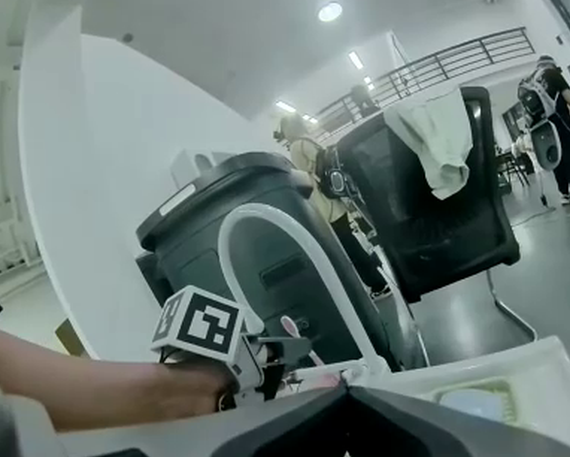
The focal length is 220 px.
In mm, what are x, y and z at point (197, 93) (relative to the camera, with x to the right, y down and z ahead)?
(-1174, -1733, 2859)

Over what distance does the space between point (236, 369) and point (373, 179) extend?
2.076ft

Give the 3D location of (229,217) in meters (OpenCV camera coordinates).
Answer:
(-0.071, -0.015, 0.301)

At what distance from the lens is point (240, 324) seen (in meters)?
0.23

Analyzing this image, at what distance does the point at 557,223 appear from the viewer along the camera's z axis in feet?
3.52

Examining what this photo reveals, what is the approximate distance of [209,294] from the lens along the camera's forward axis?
236 millimetres

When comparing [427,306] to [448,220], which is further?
[427,306]

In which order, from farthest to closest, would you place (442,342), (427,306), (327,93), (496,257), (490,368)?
(327,93)
(427,306)
(442,342)
(496,257)
(490,368)

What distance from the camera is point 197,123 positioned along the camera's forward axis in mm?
2584

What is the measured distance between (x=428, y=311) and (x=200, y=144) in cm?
263.5

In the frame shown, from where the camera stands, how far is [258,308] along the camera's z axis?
24.86 inches

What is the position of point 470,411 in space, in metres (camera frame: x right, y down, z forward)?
(0.206, 0.210, 0.145)

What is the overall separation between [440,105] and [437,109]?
1.8 centimetres

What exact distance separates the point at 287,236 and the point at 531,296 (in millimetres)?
1289

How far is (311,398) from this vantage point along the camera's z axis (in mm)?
79

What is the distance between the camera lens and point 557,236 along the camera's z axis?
0.94 metres

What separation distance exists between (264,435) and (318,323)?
59.3 centimetres

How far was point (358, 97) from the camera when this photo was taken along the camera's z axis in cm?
512.8

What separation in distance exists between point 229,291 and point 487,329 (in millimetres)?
1176

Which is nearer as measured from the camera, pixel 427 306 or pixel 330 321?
pixel 330 321

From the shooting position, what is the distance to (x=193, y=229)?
26.56 inches

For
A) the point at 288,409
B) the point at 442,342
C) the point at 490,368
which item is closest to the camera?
the point at 288,409

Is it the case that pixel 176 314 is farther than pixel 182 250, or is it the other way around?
pixel 182 250
